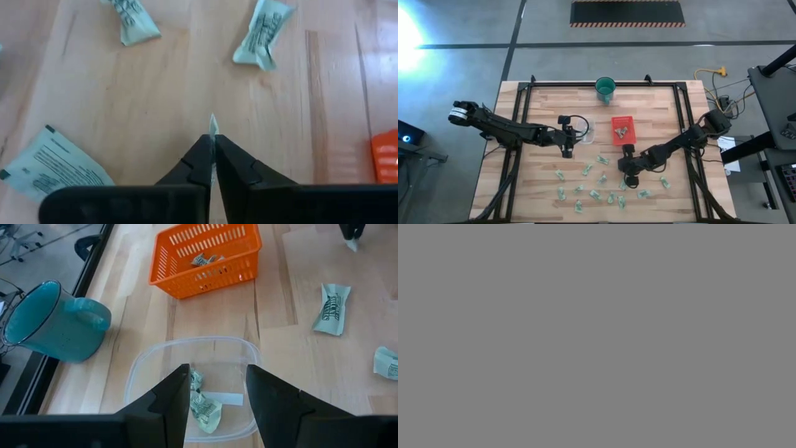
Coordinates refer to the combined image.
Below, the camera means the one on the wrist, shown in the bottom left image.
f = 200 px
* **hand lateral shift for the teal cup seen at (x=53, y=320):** 21.0cm to the left
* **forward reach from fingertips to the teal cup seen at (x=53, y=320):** 16.5cm
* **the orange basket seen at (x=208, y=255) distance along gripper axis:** 26.5cm
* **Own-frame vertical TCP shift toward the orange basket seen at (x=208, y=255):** up
